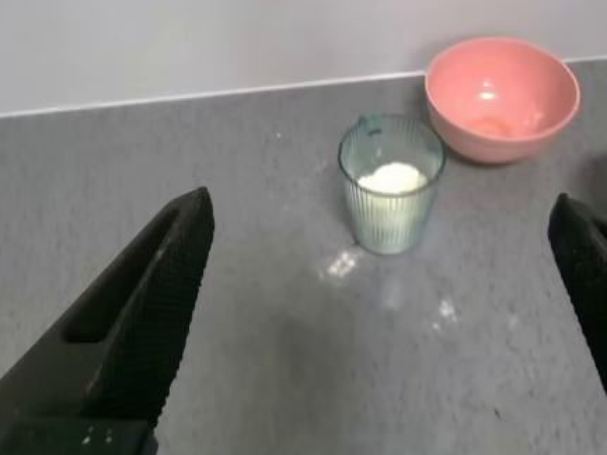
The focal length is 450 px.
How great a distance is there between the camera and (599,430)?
1.055 feet

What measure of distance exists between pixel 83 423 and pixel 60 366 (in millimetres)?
12

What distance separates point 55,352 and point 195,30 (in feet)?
1.664

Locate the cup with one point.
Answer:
[390,185]

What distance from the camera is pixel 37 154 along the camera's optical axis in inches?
22.06

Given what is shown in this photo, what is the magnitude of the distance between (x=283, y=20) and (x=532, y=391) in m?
0.443

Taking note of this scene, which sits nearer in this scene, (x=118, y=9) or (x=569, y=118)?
(x=569, y=118)

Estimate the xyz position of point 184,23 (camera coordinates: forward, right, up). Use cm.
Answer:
(50.9, -13.0, 22.6)

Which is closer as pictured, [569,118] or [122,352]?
[122,352]

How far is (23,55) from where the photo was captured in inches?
21.30

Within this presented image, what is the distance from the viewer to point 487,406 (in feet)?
1.122

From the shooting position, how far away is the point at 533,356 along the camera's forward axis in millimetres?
357

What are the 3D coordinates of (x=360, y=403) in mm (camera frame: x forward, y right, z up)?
(357, 46, -140)

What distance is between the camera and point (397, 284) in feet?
1.338

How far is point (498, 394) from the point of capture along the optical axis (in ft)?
1.135

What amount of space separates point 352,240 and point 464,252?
0.351 ft

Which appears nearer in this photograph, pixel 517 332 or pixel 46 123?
pixel 517 332

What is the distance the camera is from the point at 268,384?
376mm
